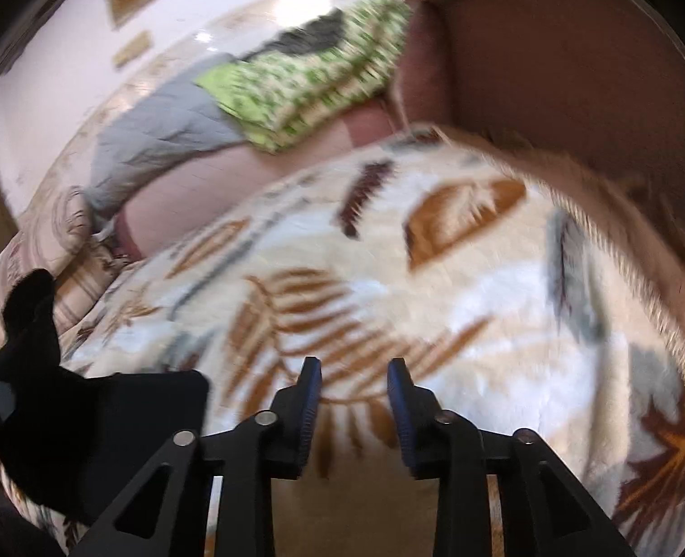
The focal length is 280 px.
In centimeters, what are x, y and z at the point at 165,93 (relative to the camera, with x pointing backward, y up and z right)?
(-53.2, 52.9, -49.9)

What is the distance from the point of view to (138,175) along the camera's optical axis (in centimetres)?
53.8

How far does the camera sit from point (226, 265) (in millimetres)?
322

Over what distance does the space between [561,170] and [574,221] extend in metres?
0.130

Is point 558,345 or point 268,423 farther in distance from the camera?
point 558,345

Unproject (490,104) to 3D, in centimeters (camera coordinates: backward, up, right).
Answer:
(-39.4, 33.5, 27.4)

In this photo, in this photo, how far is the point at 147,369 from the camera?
21.2 cm

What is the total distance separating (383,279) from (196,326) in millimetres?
181

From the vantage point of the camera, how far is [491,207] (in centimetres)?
21.9

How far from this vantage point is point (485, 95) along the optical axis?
39.7cm

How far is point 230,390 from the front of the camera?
14.8cm

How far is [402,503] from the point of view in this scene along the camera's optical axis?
7.8 cm

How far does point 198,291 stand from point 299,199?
18.3cm

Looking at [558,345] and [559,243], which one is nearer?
[558,345]

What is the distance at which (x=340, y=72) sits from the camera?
440 mm

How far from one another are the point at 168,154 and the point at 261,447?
0.704 m

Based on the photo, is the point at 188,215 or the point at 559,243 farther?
the point at 188,215

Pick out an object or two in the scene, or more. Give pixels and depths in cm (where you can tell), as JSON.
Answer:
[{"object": "pants", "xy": [109, 425]}, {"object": "blanket", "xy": [434, 308], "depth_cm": 15.7}]
